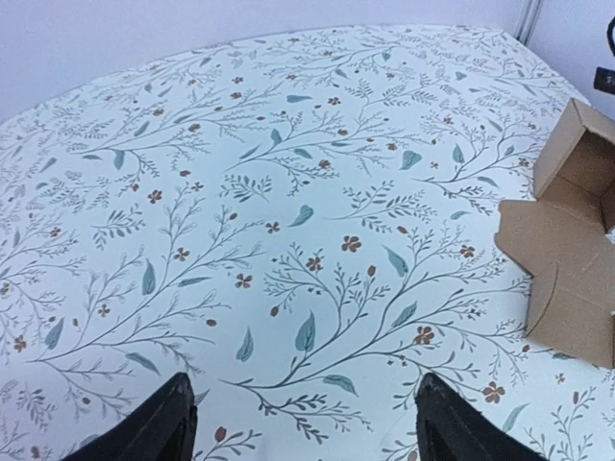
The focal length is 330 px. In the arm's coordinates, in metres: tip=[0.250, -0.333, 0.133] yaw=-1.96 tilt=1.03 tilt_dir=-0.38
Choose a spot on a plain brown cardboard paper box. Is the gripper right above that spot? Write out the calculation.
Plain brown cardboard paper box: pixel (552, 235)
Going straight down, the gripper lands at: (310, 409)
Error right in the image ≈ 0.246 m
Error up in the image ≈ 0.133 m
Image right, in the arm's axes = (cos(yaw), sin(yaw)) = (cos(-1.96), sin(-1.96)) = (-0.379, -0.925)
Image up, in the arm's axes = (-sin(yaw), cos(yaw)) = (0.925, -0.379)
Move = error right · image right + error up · image up = 0.246 · (-0.379, -0.925) + 0.133 · (0.925, -0.379) = (0.030, -0.278) m
Goal = tip + move = (0.250, -0.333) + (0.030, -0.278) = (0.280, -0.611) m
Distance to move = √(0.030² + (-0.278)²) = 0.280 m
Lined up (within 0.02 m)? 0.280 ≥ 0.02, so no
